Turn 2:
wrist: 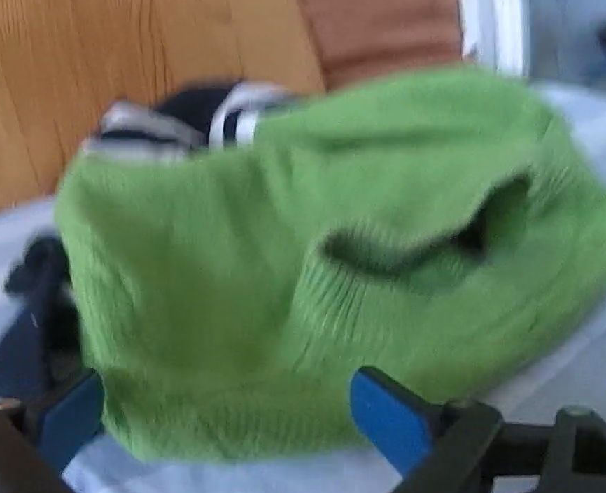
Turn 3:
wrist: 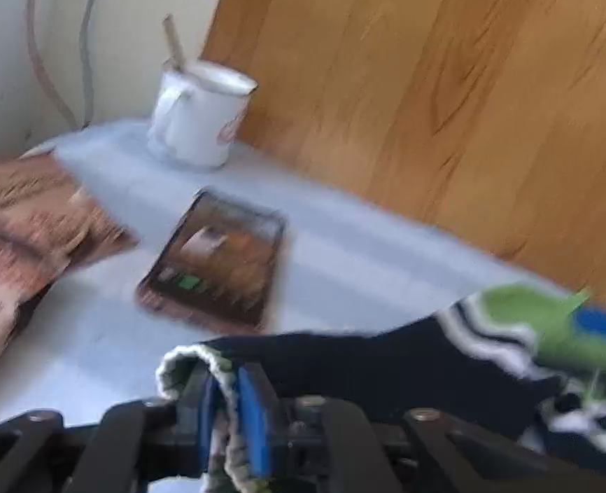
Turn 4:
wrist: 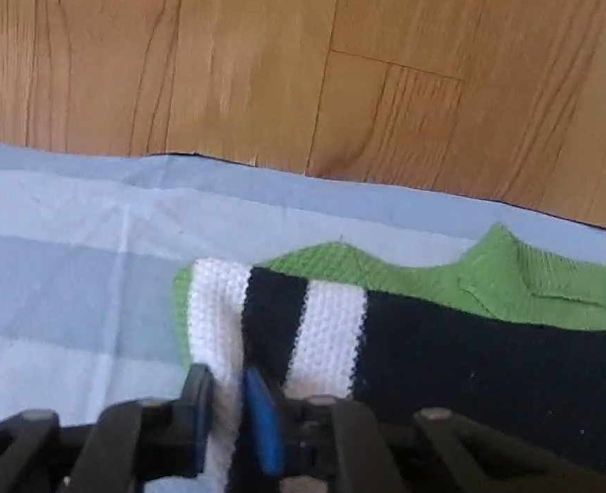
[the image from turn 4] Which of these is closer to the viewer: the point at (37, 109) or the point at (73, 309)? Looking at the point at (37, 109) and the point at (73, 309), the camera sits closer to the point at (73, 309).
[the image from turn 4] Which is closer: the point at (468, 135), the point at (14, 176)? For the point at (468, 135) versus the point at (14, 176), closer to the camera is the point at (14, 176).
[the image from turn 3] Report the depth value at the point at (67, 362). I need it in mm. Looking through the camera, the point at (67, 362) is about 231 millimetres away.
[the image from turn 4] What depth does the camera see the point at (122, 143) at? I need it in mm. The range from the camera to the point at (122, 143) is 290 millimetres.
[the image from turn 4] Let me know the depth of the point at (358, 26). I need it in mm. Looking through the camera, the point at (358, 26) is about 268 millimetres away.
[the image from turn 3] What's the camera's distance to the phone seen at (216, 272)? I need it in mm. The distance from the camera to the phone seen at (216, 272) is 328 millimetres.
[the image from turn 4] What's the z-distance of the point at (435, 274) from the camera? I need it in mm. The camera sees the point at (435, 274) at a depth of 239 millimetres.
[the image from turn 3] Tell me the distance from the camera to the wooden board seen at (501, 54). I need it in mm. Along the camera's viewing axis, the wooden board seen at (501, 54) is 504 millimetres out.
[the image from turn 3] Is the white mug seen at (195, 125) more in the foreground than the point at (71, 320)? Nope
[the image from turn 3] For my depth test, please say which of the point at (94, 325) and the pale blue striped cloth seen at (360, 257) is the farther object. Depth comparison of the point at (94, 325) and the pale blue striped cloth seen at (360, 257): the farther is the pale blue striped cloth seen at (360, 257).
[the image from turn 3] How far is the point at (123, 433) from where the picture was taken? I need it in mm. The distance from the camera to the point at (123, 433) is 83 millimetres.
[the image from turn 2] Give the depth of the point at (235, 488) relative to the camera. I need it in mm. The distance between the lens and the point at (235, 488) is 164 millimetres.
